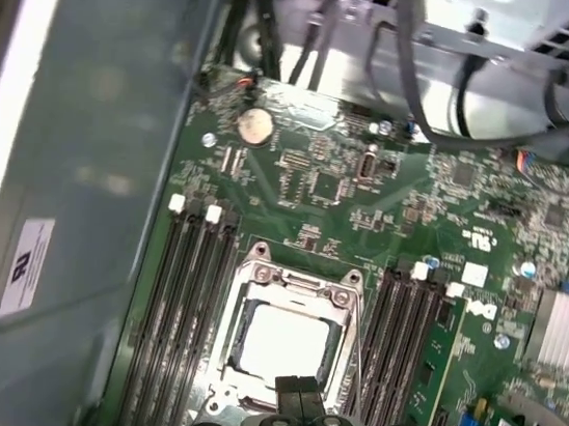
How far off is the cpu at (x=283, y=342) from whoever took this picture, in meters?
0.224
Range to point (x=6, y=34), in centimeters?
8.6
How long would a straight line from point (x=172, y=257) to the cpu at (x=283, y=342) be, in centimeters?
7.8
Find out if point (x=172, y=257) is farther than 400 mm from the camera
no
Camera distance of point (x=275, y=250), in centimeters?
23.5
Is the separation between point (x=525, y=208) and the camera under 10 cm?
no
